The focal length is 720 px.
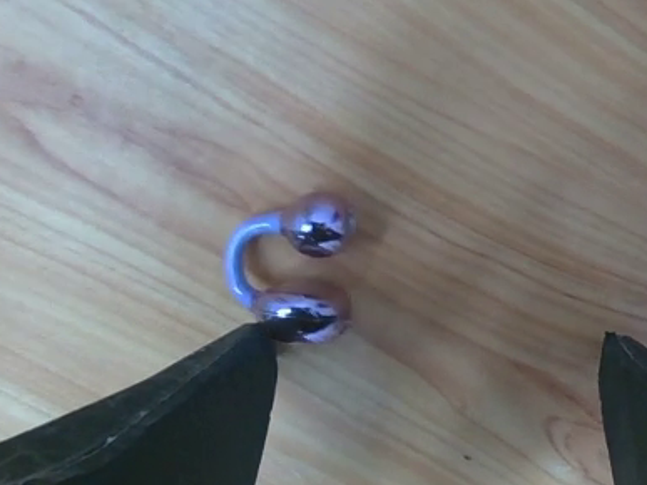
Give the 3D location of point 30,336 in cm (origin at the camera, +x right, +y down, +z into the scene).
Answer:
(-6.1, 2.0, 16.6)

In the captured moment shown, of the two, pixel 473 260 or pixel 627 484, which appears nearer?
pixel 627 484

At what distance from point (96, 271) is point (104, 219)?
1.2 centimetres

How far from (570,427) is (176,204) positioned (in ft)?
0.315

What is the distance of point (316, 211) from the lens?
140 millimetres

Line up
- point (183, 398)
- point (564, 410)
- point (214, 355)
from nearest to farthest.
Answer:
point (183, 398) → point (214, 355) → point (564, 410)

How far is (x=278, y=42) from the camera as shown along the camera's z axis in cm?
13.6

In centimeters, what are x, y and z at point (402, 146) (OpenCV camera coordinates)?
(1.5, -1.8, 13.8)

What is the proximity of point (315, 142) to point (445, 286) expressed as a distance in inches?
1.53

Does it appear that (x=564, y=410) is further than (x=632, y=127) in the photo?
Yes

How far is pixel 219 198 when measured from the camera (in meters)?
0.148

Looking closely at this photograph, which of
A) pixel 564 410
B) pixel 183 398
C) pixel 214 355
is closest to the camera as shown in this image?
pixel 183 398

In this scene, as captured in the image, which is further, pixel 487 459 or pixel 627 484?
pixel 487 459

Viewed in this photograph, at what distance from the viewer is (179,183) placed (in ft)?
0.487

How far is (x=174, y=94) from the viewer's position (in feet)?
0.467

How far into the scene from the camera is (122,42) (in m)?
0.141

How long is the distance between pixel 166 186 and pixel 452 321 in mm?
63

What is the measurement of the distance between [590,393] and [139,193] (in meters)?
0.102

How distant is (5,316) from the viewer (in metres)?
0.165

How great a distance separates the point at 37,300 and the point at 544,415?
110 millimetres

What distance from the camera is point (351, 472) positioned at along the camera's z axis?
0.165 m

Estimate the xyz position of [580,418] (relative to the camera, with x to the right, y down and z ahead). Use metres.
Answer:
(0.057, 0.039, 0.151)

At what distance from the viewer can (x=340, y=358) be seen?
155mm
